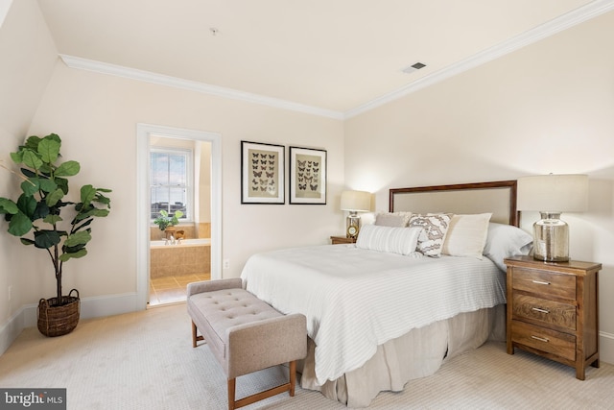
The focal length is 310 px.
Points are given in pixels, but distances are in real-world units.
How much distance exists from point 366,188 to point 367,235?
5.11 feet

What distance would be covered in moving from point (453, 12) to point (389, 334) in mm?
2469

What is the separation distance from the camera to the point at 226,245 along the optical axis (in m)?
4.05

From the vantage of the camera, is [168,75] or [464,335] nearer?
[464,335]

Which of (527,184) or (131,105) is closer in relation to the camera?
(527,184)

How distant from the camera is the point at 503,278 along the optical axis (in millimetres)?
2738

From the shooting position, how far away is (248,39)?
283 centimetres

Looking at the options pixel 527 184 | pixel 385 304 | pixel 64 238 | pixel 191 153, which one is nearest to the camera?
pixel 385 304

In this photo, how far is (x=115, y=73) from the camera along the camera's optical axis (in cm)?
340

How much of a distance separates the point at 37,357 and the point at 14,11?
2.51 m

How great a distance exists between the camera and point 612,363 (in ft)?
7.60

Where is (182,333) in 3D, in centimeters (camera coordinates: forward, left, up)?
(289, 116, -120)

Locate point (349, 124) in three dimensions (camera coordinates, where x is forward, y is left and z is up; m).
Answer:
(5.00, -0.69, 1.31)

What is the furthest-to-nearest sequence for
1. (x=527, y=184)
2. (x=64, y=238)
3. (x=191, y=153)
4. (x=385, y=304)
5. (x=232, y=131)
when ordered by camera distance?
(x=191, y=153) → (x=232, y=131) → (x=64, y=238) → (x=527, y=184) → (x=385, y=304)

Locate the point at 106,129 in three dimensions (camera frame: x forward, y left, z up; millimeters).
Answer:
(3377, 2199, 829)

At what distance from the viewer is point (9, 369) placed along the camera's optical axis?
222 cm

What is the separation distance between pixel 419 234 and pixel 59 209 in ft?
11.5

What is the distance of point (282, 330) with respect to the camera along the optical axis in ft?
5.86

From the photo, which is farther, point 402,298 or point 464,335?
point 464,335

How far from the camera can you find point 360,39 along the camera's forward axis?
2.84 meters

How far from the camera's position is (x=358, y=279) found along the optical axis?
196 cm

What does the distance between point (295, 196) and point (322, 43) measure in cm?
224

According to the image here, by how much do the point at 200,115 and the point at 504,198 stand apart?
11.6 ft
